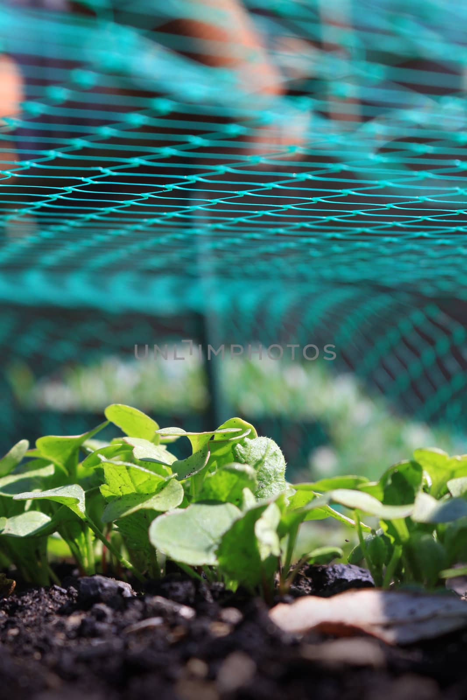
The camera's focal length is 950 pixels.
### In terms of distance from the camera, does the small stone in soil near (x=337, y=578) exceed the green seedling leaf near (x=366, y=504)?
Yep.

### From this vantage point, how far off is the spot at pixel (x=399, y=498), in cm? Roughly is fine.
Approximately 27 cm.

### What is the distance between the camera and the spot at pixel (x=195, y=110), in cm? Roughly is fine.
It's 40 cm away.

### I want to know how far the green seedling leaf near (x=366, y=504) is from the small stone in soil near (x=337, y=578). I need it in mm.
Around 54 mm.

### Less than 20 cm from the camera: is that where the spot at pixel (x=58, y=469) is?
Nope.

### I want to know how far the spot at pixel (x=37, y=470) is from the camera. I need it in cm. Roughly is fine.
About 31 cm.

